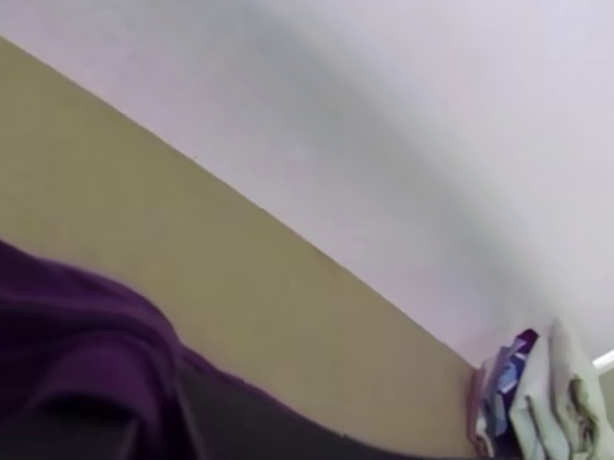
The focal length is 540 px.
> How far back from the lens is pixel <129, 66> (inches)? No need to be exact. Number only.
17
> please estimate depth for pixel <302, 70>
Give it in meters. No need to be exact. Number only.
0.46
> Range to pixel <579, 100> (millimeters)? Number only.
516
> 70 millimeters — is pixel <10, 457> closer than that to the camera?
Yes
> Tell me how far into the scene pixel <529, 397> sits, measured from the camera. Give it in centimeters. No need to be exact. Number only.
59
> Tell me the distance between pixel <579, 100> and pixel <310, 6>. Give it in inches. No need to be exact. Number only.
12
